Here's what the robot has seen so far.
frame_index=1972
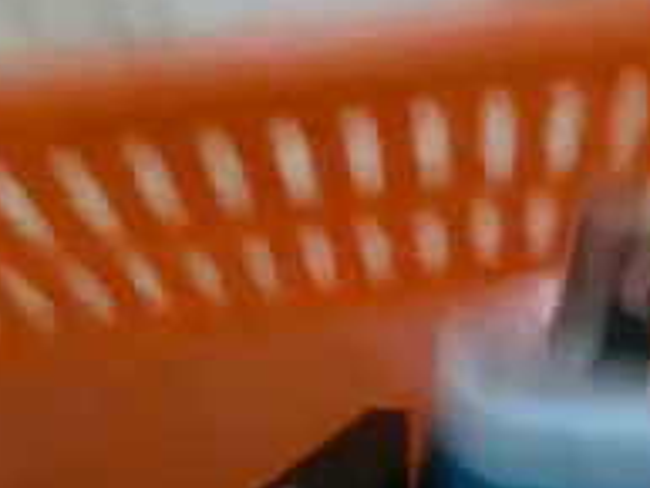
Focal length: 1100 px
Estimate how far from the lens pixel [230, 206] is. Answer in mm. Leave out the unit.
118

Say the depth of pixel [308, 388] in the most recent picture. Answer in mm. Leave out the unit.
145

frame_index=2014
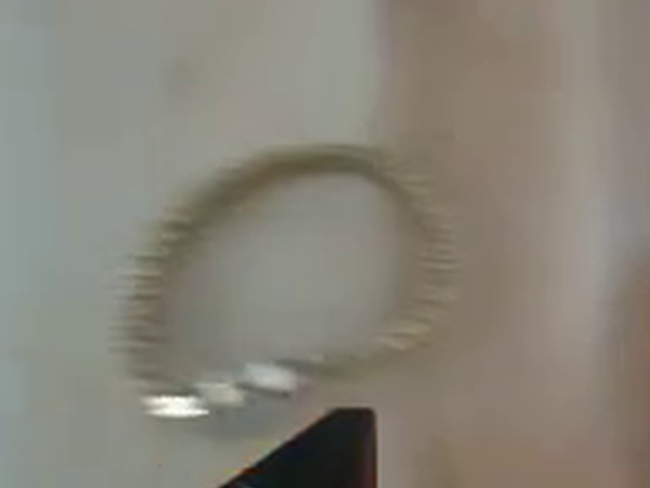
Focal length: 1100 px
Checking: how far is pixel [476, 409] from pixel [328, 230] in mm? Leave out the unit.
46

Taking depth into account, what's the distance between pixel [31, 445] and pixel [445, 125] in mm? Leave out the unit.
103

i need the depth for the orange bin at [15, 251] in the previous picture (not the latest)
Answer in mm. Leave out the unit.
122

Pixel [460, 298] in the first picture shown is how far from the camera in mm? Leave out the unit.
147

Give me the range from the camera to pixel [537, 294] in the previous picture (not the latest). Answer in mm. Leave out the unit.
148

